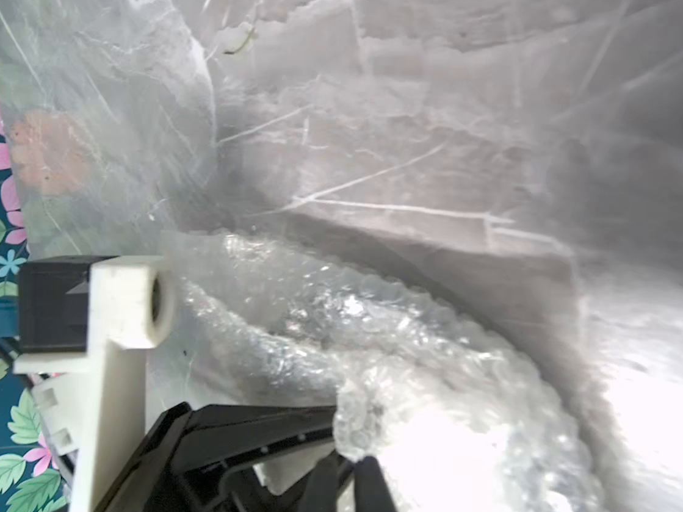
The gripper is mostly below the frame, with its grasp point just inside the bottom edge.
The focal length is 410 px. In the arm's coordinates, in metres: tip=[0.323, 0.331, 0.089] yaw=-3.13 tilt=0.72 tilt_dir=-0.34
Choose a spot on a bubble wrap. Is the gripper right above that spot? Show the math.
Bubble wrap: at (477, 455)
Where the gripper would land: (444, 369)
Gap right in the picture ≈ 0.014 m
Gap up in the picture ≈ -0.027 m
Picture right, in the arm's axes = (cos(yaw), sin(yaw)) = (cos(-3.13), sin(-3.13)) = (-1.000, -0.012)
Picture up, in the arm's axes = (-sin(yaw), cos(yaw)) = (0.012, -1.000)
Move = gap right × picture right + gap up × picture up = 0.014 × (-1.000, -0.012) + (-0.027) × (0.012, -1.000) = (-0.014, 0.027) m
Target = tip + move = (0.323, 0.331) + (-0.014, 0.027) = (0.309, 0.358) m
Length of the move = √((-0.014)² + 0.027²) = 0.030 m
Lined up (within 0.02 m)? 0.030 ≥ 0.02, so no
